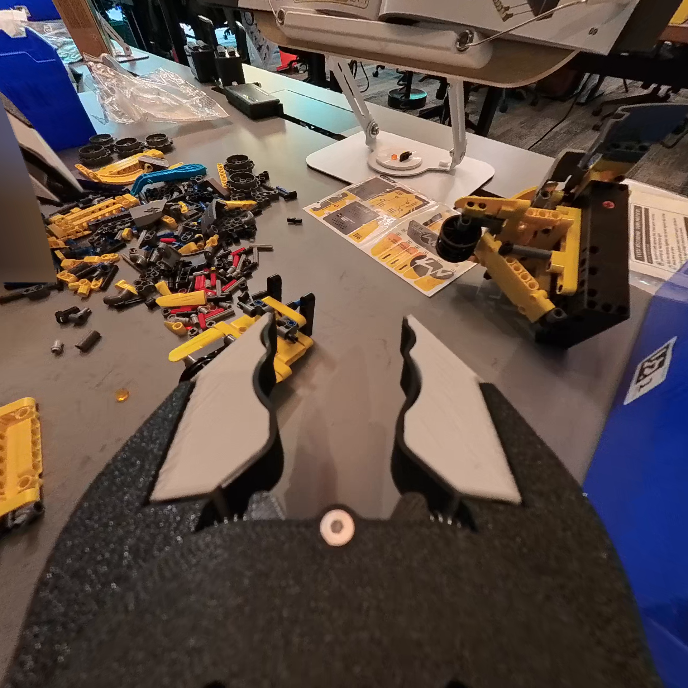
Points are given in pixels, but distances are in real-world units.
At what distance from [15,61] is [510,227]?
597mm

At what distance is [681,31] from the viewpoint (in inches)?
33.99

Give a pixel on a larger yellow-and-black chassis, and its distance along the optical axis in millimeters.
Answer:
(551, 253), 197 millimeters

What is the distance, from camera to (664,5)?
166 mm

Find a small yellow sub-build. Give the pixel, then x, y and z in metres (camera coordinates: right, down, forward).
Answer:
(290, 350), at (-0.037, 0.005, 0.202)

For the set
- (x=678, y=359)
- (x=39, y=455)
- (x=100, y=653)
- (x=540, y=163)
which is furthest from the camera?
(x=540, y=163)

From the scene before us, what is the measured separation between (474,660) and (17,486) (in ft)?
0.758

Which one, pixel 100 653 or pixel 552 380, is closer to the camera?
pixel 100 653

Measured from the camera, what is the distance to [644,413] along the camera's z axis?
0.487 feet

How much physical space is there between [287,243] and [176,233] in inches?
4.49

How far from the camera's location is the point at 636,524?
0.104 meters

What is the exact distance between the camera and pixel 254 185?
349mm

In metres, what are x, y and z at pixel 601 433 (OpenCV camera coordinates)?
(0.162, 0.056, 0.182)

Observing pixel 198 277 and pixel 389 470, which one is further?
pixel 198 277

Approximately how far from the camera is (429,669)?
0.038m

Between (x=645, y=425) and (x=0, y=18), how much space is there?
2.012m

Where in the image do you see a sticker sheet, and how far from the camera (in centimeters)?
[387, 230], 31.0 centimeters

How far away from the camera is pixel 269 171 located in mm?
394

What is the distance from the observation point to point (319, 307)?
0.246 m

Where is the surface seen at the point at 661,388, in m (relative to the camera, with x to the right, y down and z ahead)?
(0.163, 0.023, 0.148)
